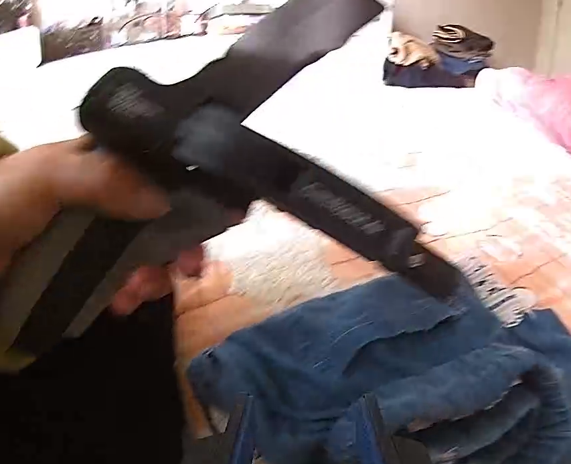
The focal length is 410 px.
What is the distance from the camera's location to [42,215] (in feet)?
0.402

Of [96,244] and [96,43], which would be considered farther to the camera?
[96,43]

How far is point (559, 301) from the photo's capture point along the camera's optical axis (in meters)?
0.303

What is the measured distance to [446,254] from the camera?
360 mm

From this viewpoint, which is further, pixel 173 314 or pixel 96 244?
pixel 173 314

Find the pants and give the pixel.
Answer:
(417,387)

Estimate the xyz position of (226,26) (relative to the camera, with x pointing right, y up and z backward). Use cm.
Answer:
(-23.0, 80.4, -144.3)

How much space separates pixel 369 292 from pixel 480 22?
9.673 feet

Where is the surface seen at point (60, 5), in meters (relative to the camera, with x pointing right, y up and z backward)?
(-0.892, 0.954, -1.290)

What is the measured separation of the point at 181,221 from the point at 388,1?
1.907 meters

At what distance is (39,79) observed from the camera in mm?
1103

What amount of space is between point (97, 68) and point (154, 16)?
0.430 meters

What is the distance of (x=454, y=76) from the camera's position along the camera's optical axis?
76.94 inches

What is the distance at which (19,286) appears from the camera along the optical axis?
5.22 inches

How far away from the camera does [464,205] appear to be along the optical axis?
45.2cm

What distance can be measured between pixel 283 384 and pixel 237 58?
0.146 metres

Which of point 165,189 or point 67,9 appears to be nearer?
point 165,189

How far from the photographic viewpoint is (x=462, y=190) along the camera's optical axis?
0.485 meters
